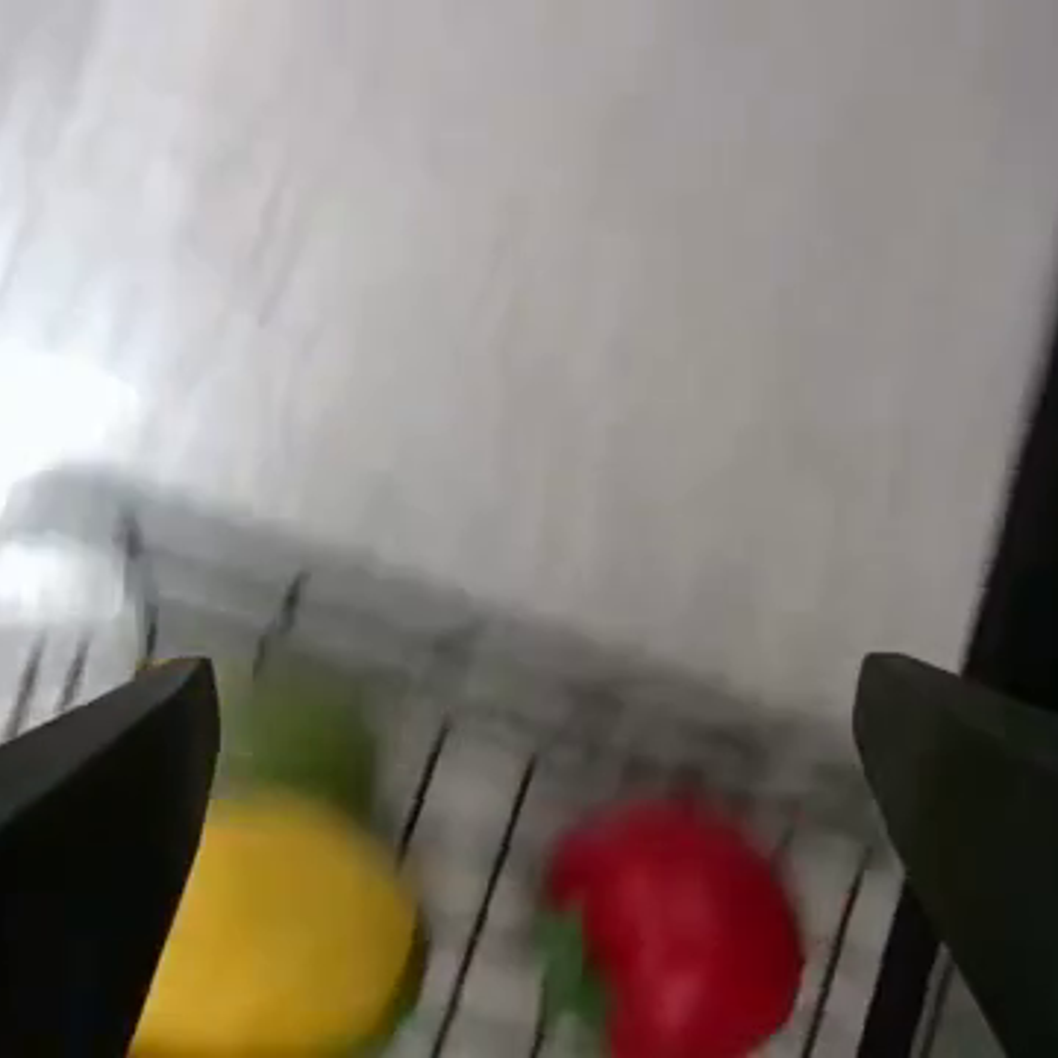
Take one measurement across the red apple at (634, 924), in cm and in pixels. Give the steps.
Physical span ≈ 6.3 cm
Edges: (542, 924), (797, 924)
Span in pixels = 797 - 542 = 255 px
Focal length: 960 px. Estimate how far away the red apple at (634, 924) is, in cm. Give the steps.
Distance from the camera = focal length · physical span / span in pixels = 960 · 6.3 / 255 = 23.7 cm
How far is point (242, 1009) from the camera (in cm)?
19.6
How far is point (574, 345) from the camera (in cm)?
29.3
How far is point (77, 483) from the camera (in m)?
0.262
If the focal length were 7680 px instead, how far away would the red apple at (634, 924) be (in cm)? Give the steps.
Distance from the camera = focal length · physical span / span in pixels = 7680 · 6.3 / 255 = 189.7 cm
